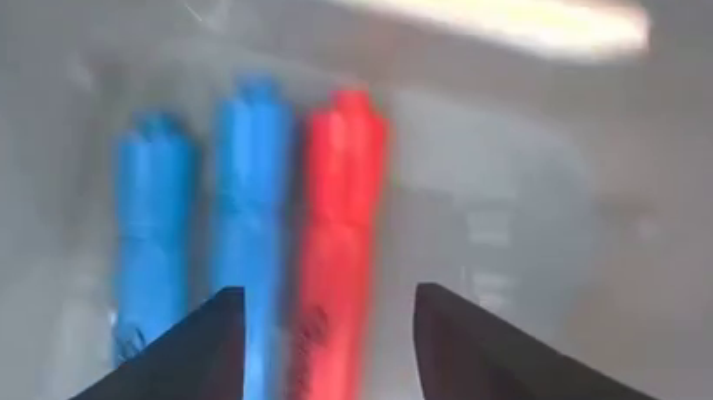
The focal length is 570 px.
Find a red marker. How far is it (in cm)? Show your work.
Pixel: (334, 225)
Edges: (295, 304), (366, 310)
Size in the image = sqrt((366 - 295)^2 + (310 - 304)^2) = 71 px
True size: about 1.6 cm
Depth = focal length * true size / size in the image = 570 * 1.6 / 71 = 12.8 cm
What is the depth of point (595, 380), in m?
0.068
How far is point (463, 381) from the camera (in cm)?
8.4
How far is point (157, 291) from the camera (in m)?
0.128
